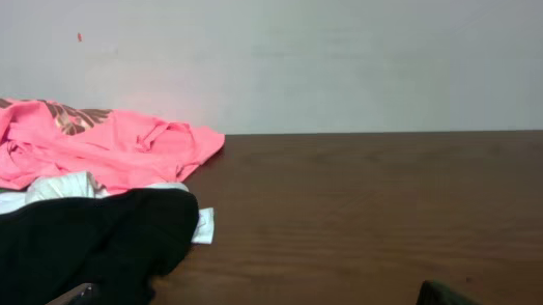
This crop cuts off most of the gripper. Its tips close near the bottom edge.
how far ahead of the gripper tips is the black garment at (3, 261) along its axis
13.5 centimetres
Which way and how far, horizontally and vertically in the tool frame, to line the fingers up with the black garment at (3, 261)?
left: 19.5 centimetres, down: 10.0 centimetres
